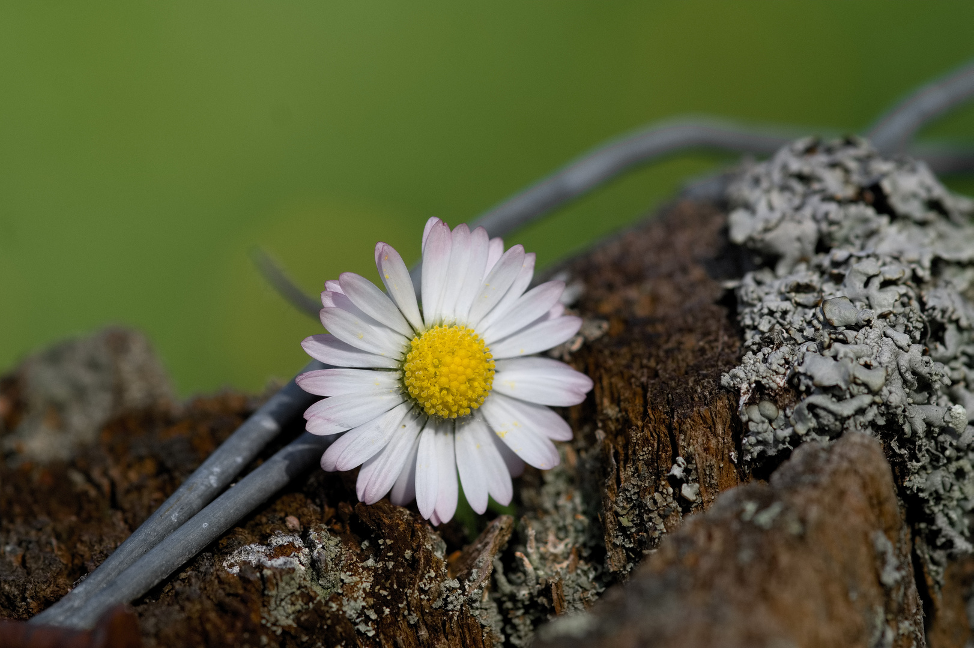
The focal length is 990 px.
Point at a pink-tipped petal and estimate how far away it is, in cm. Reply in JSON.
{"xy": [347, 381], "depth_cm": 7.7}
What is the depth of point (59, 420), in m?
0.106
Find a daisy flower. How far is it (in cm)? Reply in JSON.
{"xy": [443, 372], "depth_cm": 7.7}
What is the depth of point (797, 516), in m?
0.062
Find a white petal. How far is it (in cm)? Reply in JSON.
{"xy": [435, 270], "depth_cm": 7.9}
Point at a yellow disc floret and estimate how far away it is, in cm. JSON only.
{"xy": [448, 371], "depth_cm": 7.7}
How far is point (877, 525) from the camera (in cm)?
6.5
